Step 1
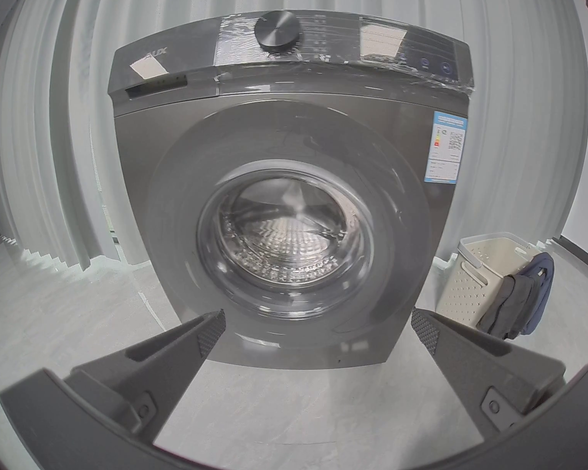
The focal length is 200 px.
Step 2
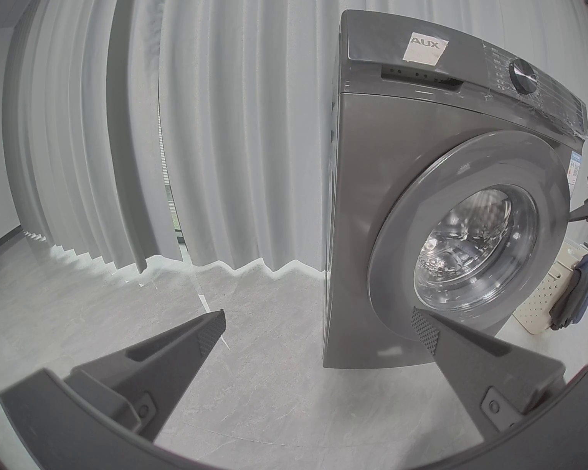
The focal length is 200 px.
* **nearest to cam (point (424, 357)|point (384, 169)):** Point (384, 169)
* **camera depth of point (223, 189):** 83 centimeters
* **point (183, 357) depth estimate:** 7 centimeters
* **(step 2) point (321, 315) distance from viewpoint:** 77 centimeters
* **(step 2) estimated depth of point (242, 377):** 56 centimeters
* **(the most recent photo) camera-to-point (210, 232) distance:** 98 centimeters
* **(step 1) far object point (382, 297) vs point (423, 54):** Point (382, 297)
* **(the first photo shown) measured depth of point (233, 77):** 21 centimeters
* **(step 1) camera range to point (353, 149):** 22 centimeters
